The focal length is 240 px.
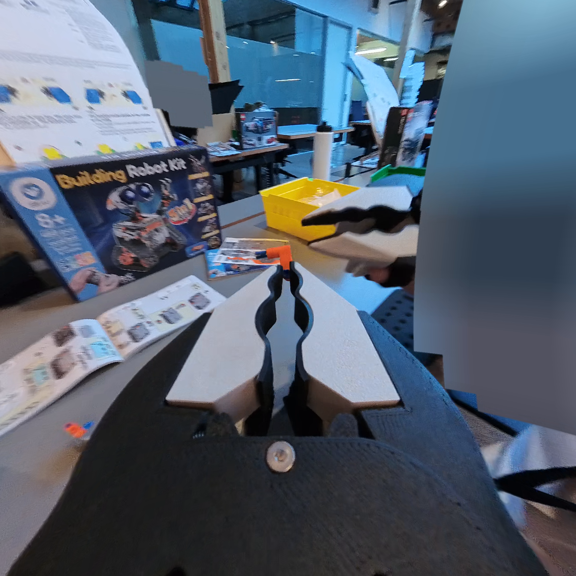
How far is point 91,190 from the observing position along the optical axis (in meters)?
0.391

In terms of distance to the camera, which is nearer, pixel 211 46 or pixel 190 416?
pixel 190 416

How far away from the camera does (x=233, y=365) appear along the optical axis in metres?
0.074

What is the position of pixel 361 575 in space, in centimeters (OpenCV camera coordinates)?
(1.1, 4.4, 3.7)

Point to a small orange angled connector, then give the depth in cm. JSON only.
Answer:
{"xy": [277, 253], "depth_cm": 15.8}

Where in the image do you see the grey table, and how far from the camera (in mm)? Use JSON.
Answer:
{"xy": [37, 467], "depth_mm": 249}

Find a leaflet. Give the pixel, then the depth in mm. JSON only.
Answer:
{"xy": [237, 257], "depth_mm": 576}

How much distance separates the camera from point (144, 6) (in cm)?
310.8

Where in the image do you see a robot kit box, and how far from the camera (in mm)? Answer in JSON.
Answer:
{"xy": [124, 224], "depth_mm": 446}

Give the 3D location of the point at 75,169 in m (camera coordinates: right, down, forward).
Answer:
(-0.323, -0.180, 0.366)

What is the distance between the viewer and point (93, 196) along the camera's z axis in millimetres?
396

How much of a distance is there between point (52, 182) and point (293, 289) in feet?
1.458

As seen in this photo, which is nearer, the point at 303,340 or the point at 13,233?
the point at 303,340

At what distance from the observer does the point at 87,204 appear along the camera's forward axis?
1.297ft

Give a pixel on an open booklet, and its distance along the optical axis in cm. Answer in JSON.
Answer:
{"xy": [109, 330], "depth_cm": 39.1}

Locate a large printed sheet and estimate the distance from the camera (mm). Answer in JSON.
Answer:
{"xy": [62, 78], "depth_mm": 432}

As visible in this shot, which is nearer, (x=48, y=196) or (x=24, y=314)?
(x=48, y=196)

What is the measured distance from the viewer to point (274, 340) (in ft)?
1.245

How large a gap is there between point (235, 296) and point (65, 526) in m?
0.075

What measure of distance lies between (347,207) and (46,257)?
0.482 m

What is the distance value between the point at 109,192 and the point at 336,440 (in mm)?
512

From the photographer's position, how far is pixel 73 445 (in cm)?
26.5

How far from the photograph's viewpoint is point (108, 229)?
43.1cm
